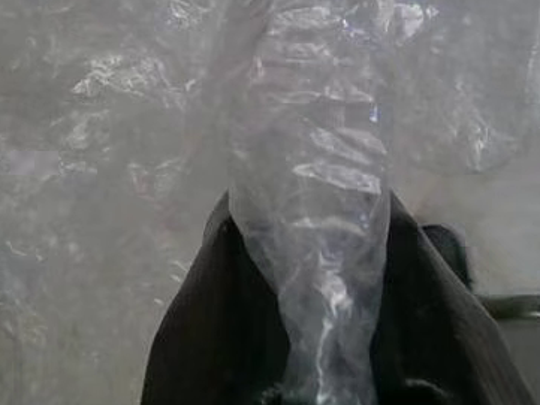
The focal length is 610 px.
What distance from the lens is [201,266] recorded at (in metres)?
0.067

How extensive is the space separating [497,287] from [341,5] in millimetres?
586

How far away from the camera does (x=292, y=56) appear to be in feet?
0.254

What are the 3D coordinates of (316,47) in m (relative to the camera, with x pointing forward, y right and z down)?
(0.079, 0.006, -0.020)

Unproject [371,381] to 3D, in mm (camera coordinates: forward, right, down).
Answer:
(62, 10, 18)

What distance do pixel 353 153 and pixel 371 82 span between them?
11 millimetres

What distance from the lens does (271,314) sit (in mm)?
62

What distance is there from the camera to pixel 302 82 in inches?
2.94

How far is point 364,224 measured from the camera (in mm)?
67

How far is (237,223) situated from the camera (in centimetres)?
6.9

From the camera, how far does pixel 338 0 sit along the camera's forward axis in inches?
3.32

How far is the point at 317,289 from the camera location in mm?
63

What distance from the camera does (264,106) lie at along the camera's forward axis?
2.88 inches

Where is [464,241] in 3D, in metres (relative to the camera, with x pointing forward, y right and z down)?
(0.627, 0.196, 0.038)
